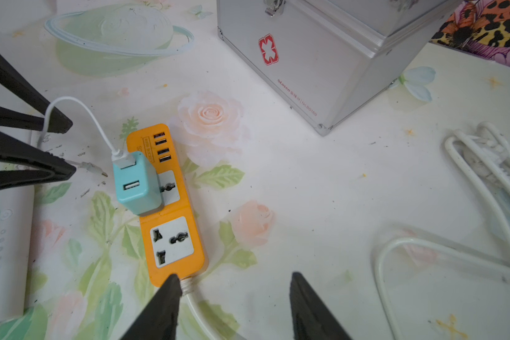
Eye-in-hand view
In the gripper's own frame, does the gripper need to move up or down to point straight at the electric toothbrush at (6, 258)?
down
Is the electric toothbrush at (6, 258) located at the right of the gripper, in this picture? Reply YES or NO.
NO
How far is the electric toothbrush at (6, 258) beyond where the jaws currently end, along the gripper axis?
around 6.9 centimeters
